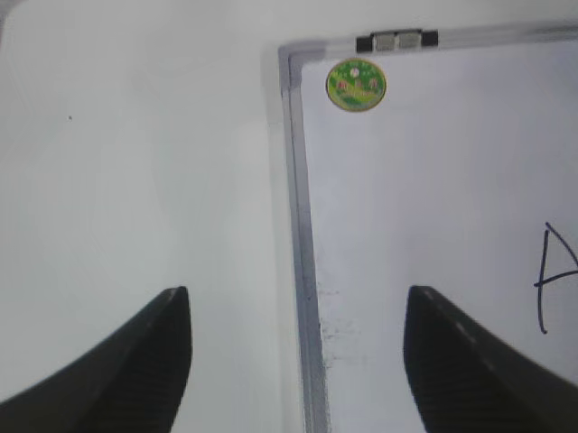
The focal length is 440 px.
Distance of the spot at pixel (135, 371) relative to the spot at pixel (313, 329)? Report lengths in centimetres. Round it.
They're about 27 cm apart.
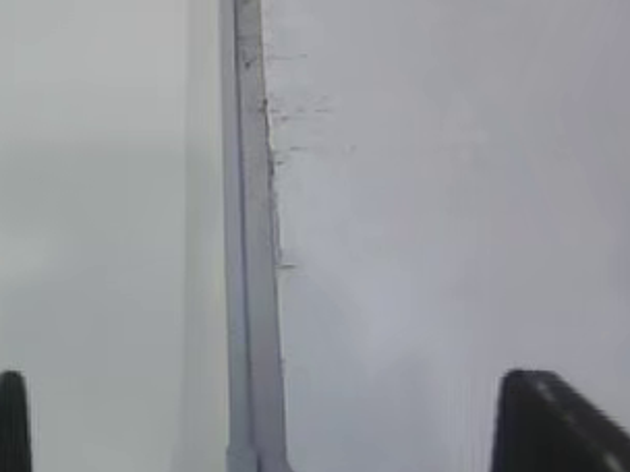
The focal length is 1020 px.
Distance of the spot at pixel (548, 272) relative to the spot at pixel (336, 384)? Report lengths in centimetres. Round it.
They're about 8 cm apart.
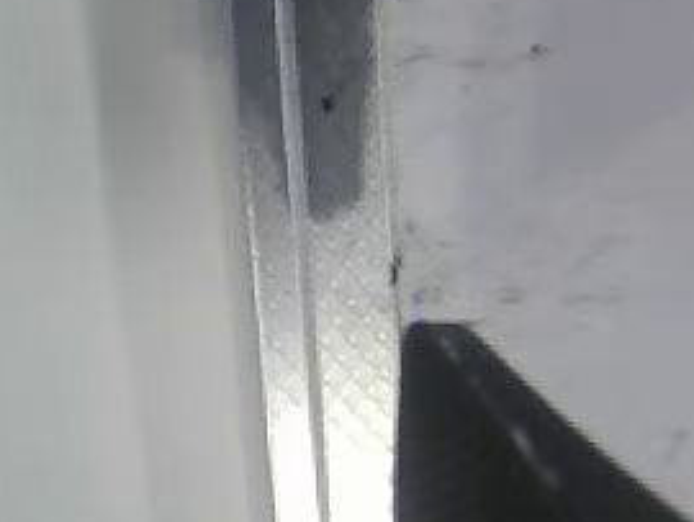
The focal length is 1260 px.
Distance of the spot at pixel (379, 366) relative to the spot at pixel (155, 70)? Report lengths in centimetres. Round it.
They're about 5 cm apart.
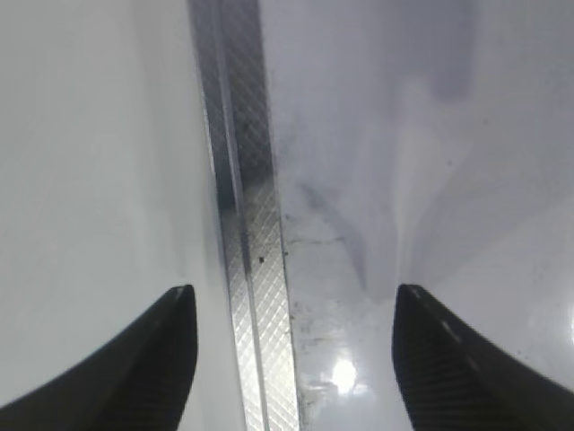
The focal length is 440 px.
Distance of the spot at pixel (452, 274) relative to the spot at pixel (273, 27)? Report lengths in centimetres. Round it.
They're about 9 cm apart.
